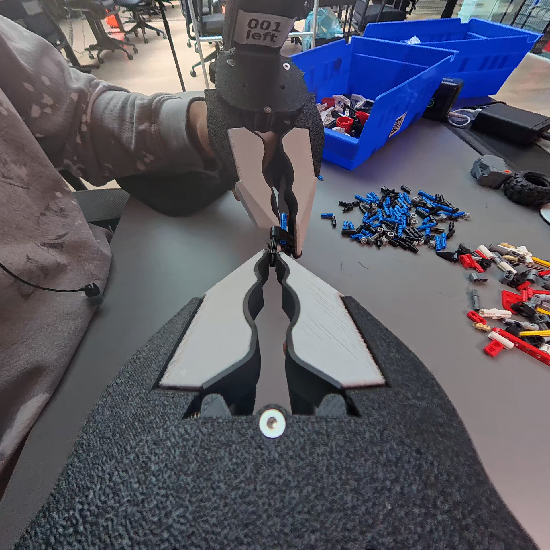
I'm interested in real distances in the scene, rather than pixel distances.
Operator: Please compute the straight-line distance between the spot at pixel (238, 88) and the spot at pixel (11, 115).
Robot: About 8.6 inches.
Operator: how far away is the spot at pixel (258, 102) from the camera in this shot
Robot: About 6.8 inches.
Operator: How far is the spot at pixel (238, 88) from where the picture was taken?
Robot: About 6.7 inches.
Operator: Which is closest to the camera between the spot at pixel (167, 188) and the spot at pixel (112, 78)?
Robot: The spot at pixel (167, 188).
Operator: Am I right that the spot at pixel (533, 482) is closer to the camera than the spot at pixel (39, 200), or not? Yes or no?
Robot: Yes.
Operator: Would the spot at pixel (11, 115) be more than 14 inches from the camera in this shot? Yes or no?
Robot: No.
